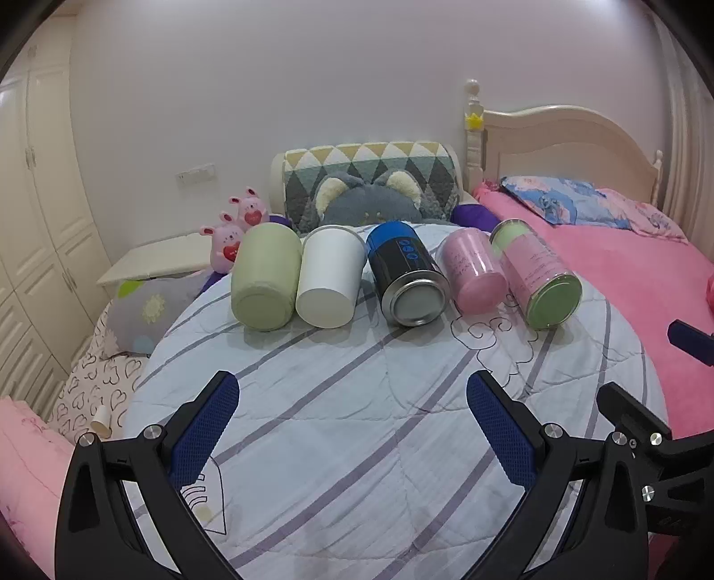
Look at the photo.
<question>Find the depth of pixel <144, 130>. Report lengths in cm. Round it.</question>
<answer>90 cm or so.</answer>
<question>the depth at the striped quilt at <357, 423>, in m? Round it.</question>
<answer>Approximately 0.17 m.</answer>
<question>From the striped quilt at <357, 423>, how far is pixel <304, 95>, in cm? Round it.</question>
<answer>Somewhere around 117 cm.</answer>
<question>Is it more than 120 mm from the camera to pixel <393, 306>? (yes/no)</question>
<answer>yes</answer>
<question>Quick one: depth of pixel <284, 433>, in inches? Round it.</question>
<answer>Its depth is about 7 in.</answer>
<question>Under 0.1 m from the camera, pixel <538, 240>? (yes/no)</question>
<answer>no</answer>
